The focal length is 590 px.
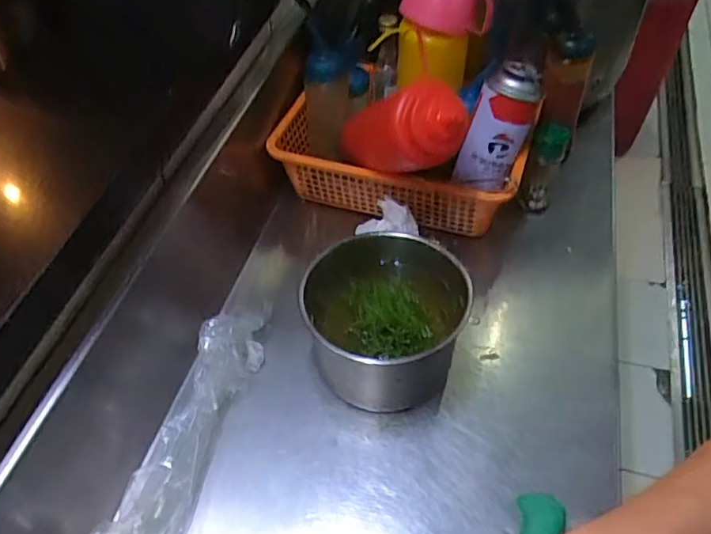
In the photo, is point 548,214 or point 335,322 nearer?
point 335,322

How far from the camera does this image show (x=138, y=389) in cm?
57.6

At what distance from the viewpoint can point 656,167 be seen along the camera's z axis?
1.841 metres

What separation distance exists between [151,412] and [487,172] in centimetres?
44.3

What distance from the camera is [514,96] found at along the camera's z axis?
25.20 inches

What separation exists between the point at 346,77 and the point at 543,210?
29.8cm

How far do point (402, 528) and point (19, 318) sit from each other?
725mm

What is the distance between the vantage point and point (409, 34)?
25.93 inches

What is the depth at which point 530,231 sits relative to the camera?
75.8 cm

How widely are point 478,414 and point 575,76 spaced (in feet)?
1.339

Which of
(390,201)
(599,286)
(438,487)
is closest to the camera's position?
(438,487)

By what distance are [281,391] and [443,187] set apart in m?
0.279

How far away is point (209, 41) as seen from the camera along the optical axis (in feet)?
2.159

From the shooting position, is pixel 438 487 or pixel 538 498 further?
pixel 438 487

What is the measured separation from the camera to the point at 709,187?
188.2 centimetres

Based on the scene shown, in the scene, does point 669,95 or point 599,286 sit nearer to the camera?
point 599,286

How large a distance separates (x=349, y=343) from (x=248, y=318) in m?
0.116

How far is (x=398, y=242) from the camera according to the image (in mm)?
590

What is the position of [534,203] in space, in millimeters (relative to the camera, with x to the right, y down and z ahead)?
(222, -78, 751)

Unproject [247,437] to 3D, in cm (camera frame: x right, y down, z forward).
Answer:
(-10.3, 16.2, 55.7)

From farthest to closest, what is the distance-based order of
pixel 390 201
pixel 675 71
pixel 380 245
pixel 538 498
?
pixel 675 71
pixel 390 201
pixel 380 245
pixel 538 498

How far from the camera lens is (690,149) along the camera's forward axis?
1947 mm

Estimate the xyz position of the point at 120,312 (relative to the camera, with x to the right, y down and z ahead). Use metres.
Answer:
(-0.240, 0.046, 0.595)
